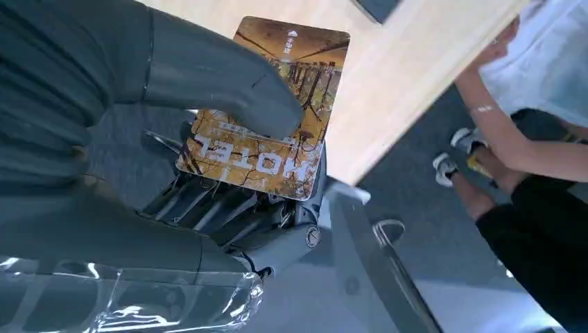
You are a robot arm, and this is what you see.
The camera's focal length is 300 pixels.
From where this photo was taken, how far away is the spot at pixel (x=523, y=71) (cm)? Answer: 71
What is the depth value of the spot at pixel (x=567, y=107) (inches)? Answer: 28
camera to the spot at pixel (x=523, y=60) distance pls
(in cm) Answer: 69
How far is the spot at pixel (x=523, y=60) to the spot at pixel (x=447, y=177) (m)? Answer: 1.00
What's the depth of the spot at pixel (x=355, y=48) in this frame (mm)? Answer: 388
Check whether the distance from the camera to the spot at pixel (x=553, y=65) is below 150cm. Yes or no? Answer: Yes.
